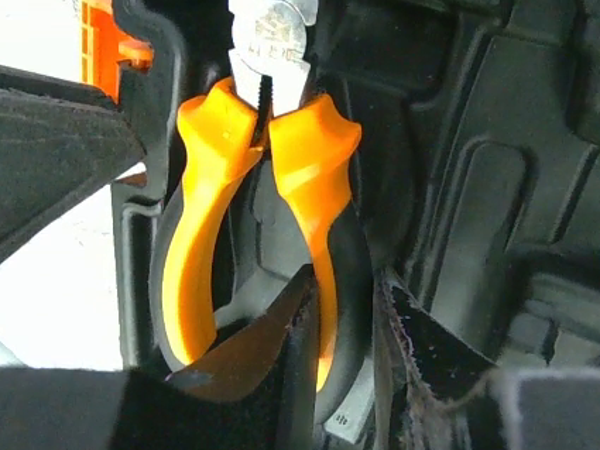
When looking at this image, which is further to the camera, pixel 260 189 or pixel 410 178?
pixel 260 189

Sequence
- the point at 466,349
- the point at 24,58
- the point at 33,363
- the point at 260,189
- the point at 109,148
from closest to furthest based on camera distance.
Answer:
1. the point at 466,349
2. the point at 109,148
3. the point at 260,189
4. the point at 24,58
5. the point at 33,363

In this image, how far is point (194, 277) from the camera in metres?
0.147

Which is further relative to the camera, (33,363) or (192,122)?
(33,363)

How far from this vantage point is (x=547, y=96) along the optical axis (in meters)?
0.113

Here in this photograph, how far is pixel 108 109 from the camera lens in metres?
0.134

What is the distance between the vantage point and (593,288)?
125 mm

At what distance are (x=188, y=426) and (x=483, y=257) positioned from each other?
0.340ft

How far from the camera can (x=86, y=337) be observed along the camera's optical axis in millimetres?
243

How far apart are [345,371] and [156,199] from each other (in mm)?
65

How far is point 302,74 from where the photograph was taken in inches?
4.46

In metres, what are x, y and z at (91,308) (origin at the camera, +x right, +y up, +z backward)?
(-0.084, -0.034, -0.233)

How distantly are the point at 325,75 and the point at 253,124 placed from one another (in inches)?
0.89

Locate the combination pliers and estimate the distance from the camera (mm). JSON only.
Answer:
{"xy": [271, 17], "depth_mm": 110}

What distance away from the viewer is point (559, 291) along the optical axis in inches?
4.98

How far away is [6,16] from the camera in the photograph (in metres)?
0.191

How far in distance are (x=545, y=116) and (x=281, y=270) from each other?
0.085m

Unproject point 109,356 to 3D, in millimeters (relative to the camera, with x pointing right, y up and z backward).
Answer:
(-80, -55, -241)
